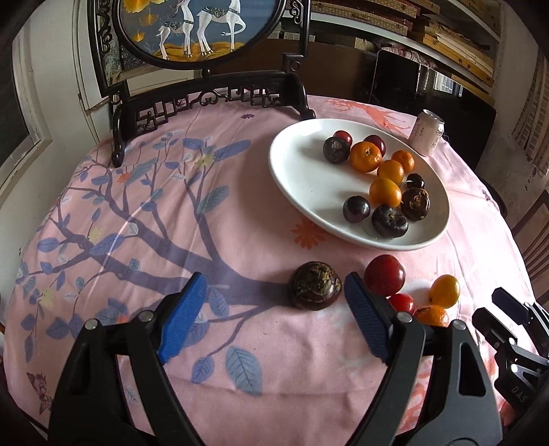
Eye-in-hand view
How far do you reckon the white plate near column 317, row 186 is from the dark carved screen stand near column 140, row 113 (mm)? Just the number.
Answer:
352
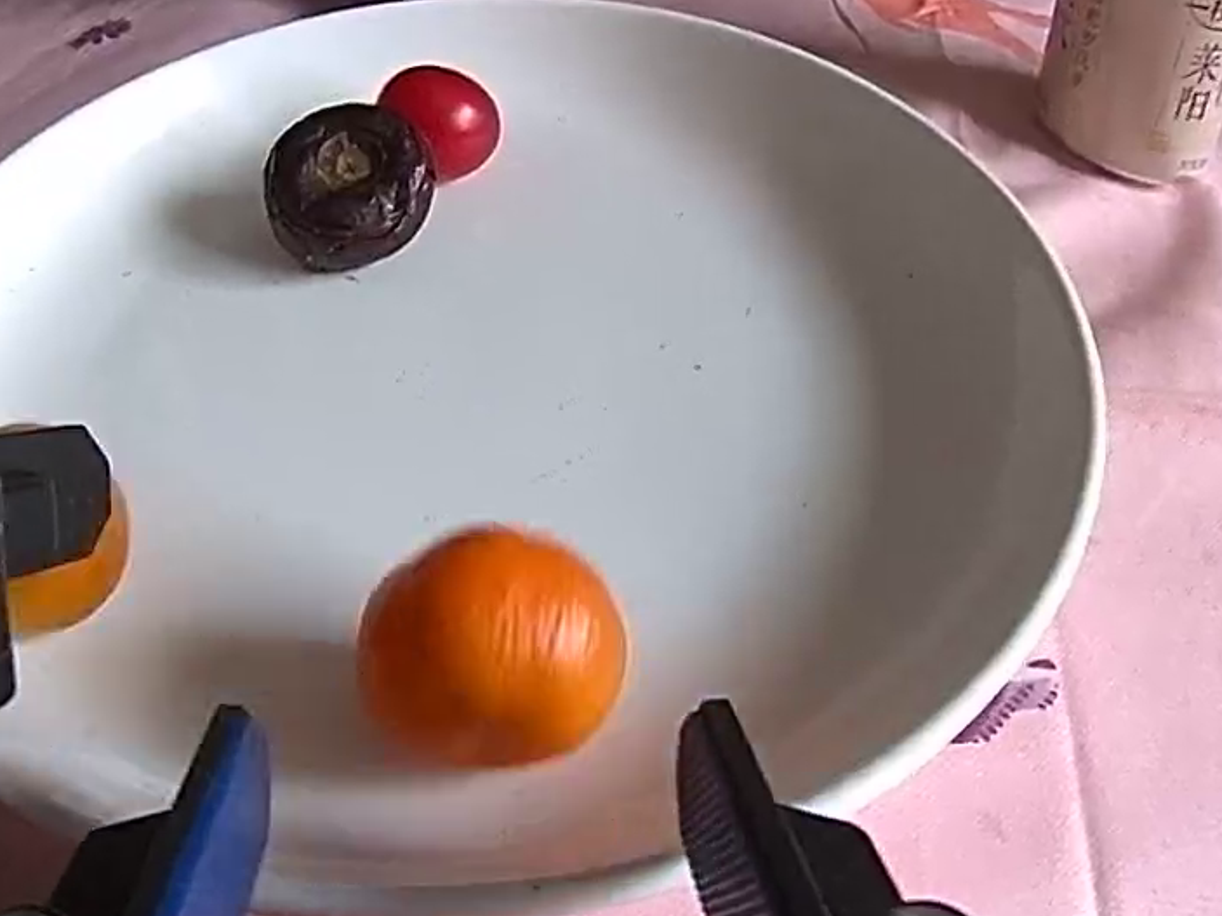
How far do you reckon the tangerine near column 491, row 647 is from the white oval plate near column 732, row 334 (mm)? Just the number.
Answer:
119
